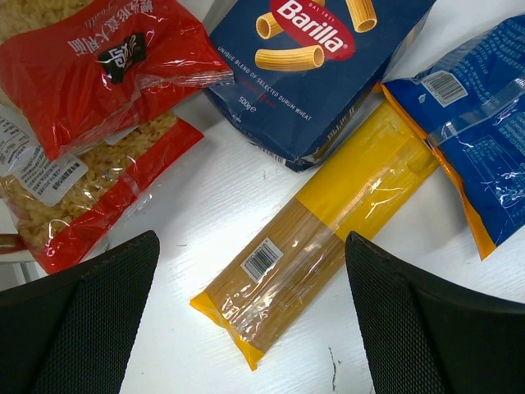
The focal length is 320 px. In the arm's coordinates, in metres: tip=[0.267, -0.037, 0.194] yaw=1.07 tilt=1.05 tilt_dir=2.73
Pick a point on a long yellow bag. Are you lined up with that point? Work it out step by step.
Long yellow bag: pixel (280, 272)
Spot straight below the gripper: (284, 245)
Offset right in the picture ≈ -0.004 m
Offset up in the picture ≈ -0.025 m
Picture right, in the arm's axes = (cos(yaw), sin(yaw)) = (cos(1.07), sin(1.07)) = (0.480, 0.877)
Picture up, in the arm's axes = (-sin(yaw), cos(yaw)) = (-0.877, 0.480)
Move = offset right × picture right + offset up × picture up = -0.004 × (0.480, 0.877) + (-0.025) × (-0.877, 0.480) = (0.020, -0.016) m
Goal = tip + move = (0.267, -0.037) + (0.020, -0.016) = (0.287, -0.053) m
Distance to move = √(0.020² + (-0.016)²) = 0.026 m
Lined up (within 0.02 m)? 0.026 ≥ 0.02, so no
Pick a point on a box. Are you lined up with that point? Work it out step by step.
Box: pixel (307, 59)
Spot straight below the gripper: (284, 245)
Offset right in the picture ≈ 0.026 m
Offset up in the picture ≈ 0.157 m
Picture right, in the arm's axes = (cos(yaw), sin(yaw)) = (cos(1.07), sin(1.07)) = (0.480, 0.877)
Picture up, in the arm's axes = (-sin(yaw), cos(yaw)) = (-0.877, 0.480)
Move = offset right × picture right + offset up × picture up = 0.026 × (0.480, 0.877) + 0.157 × (-0.877, 0.480) = (-0.125, 0.098) m
Goal = tip + move = (0.267, -0.037) + (-0.125, 0.098) = (0.142, 0.061) m
Distance to move = √((-0.125)² + 0.098²) = 0.159 m
Lined up (within 0.02 m)? 0.159 ≥ 0.02, so no
